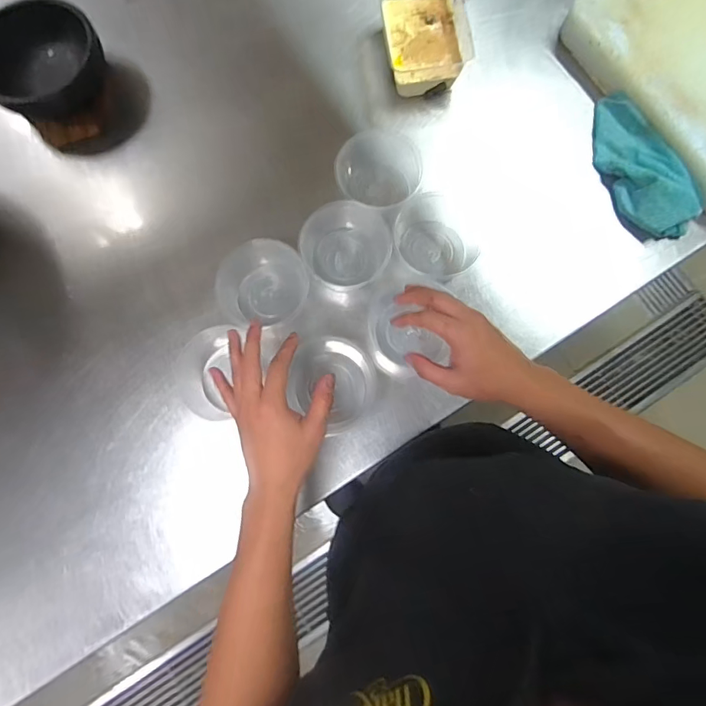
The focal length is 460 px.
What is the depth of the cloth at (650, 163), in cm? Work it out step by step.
Edges: (604, 97), (676, 239)
Physical size ≈ 22.5 cm
Apparent size = √((676 − 604)² + (239 − 97)²) = 159 px
Distance = focal length × physical size ÷ apparent size = 460 × 22.5 ÷ 159 = 65.1 cm
